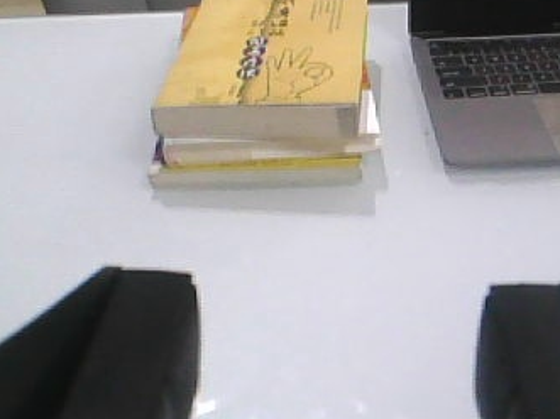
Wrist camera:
Tell me the distance from the viewpoint to the spot at pixel x=129, y=191.
Answer:
61.1 cm.
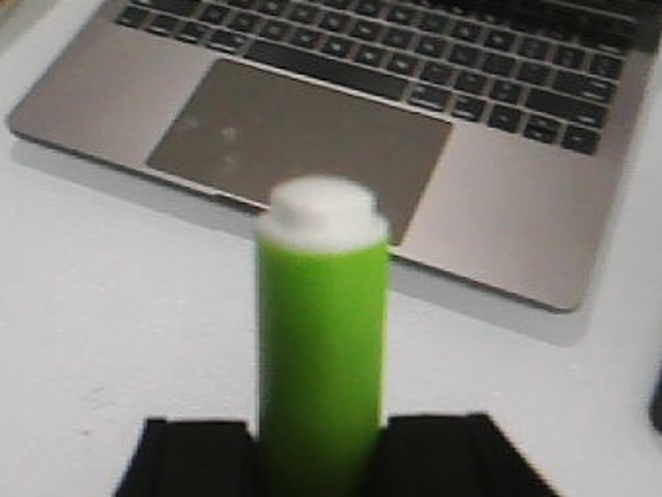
Tell me the distance from the viewpoint to the spot at pixel x=185, y=352.
Answer:
42.8 cm.
